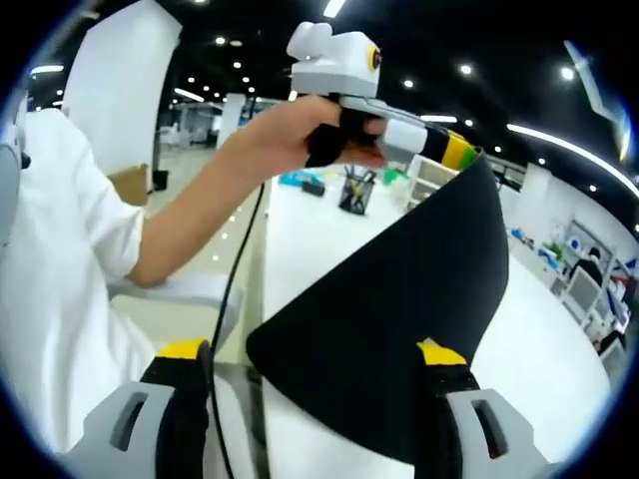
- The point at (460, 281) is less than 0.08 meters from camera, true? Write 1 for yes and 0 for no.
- 0
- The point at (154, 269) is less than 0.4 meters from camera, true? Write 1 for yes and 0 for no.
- 1
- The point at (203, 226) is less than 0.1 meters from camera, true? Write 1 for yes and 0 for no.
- 0
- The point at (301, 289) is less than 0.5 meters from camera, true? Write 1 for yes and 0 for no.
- 1
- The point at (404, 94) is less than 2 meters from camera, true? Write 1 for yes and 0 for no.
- 0
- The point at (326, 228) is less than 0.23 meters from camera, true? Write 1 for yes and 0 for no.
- 0
